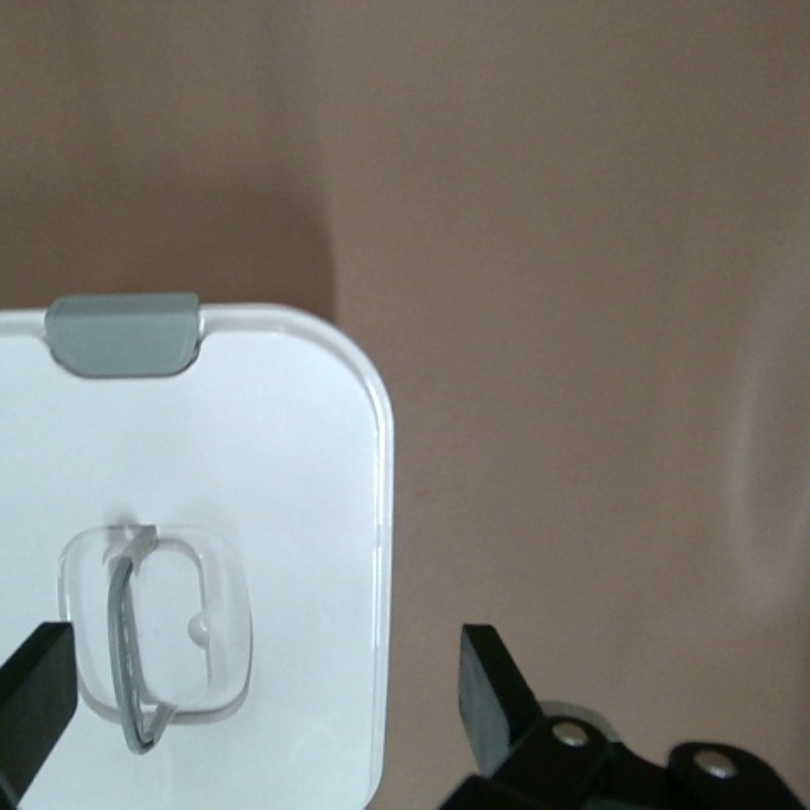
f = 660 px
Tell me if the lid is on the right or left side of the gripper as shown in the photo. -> left
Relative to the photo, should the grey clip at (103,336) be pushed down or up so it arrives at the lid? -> down
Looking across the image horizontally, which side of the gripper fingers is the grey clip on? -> left
